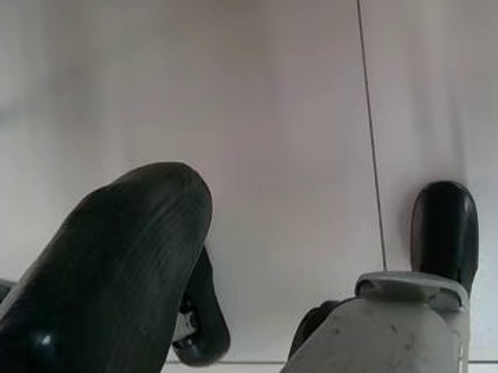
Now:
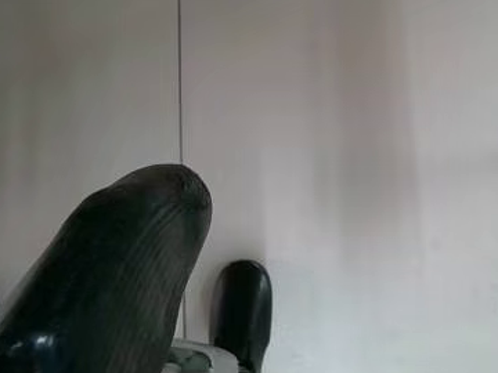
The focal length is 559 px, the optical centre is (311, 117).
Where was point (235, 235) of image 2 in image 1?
[431, 154]
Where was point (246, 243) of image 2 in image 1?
[444, 162]
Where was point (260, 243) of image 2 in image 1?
[458, 162]
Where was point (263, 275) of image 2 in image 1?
[466, 196]
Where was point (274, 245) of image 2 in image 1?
[475, 162]
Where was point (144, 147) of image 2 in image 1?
[324, 64]
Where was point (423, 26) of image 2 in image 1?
out of view
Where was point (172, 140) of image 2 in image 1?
[357, 50]
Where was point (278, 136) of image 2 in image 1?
[473, 40]
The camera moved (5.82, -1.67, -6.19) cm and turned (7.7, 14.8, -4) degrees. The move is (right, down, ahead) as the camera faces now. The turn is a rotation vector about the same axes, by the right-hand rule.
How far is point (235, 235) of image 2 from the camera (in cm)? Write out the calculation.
In image 1: (431, 154)
Lens distortion: small
With the camera's turn undone = (431, 154) rotated by (-7.7, -14.8, 4) degrees = (280, 233)
Disparity in x = 280 - 235 = 45 px
Pixels from centre = 280 - 311 = -31 px
Depth = (focal length * move right - pixels from centre * move ahead) / disparity = (559 * 5.82 - (-31) * (-6.19)) / 45 = (3253.38 - 191.89) / 45 = 3061.49 / 45 = 68.0 cm
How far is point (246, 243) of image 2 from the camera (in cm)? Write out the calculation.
In image 1: (444, 162)
Lens distortion: small
With the camera's turn undone = (444, 162) rotated by (-7.7, -14.8, 4) degrees = (292, 241)
Disparity in x = 292 - 246 = 46 px
Pixels from centre = 292 - 311 = -19 px
Depth = (focal length * move right - pixels from centre * move ahead) / disparity = (559 * 5.82 - (-19) * (-6.19)) / 46 = (3253.38 - 117.61) / 46 = 3135.77 / 46 = 68.2 cm
